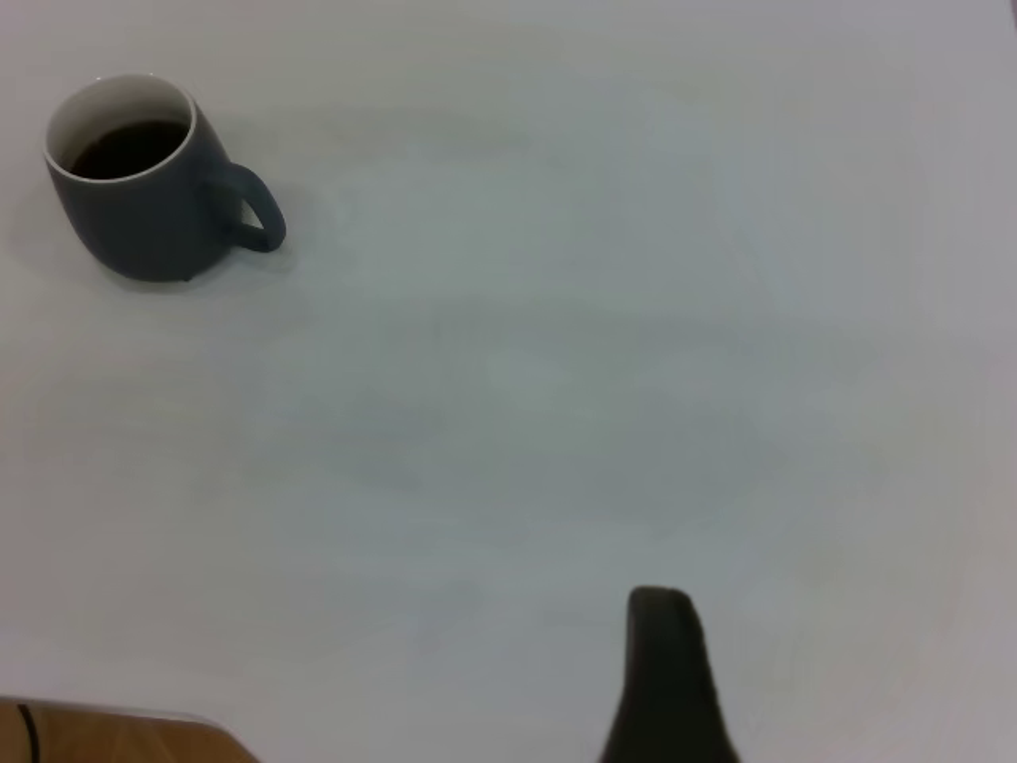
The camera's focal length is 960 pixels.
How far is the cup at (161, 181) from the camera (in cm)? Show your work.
Physical size ≈ 10.0 cm
Edges: (86, 245), (217, 136)
Size in pixels = sqrt((217 - 86)^2 + (245 - 136)^2) = 170 px
Distance from the camera = focal length * physical size / size in pixels = 960 * 10.0 / 170 = 56.5 cm
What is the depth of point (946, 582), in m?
0.486
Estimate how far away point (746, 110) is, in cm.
64.7
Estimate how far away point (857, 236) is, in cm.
59.5
